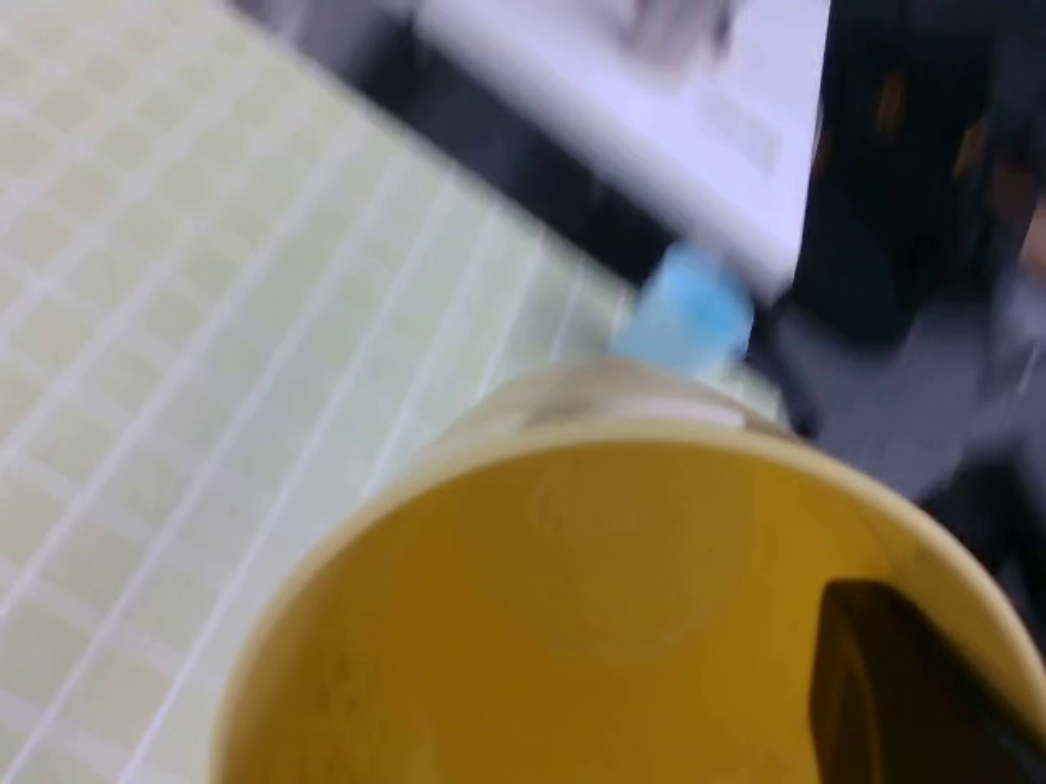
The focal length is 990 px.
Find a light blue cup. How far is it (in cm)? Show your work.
Position in the image: (688, 327)
Edge pixels: (643, 292), (743, 351)
Apparent span = √((743 − 643)² + (351 − 292)²) = 116 px
True span ≈ 9.0 cm
Depth = focal length × true span / apparent span = 990 × 9.0 / 116 = 76.8 cm
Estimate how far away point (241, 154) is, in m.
0.73
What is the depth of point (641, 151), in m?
1.05
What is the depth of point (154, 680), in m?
0.47
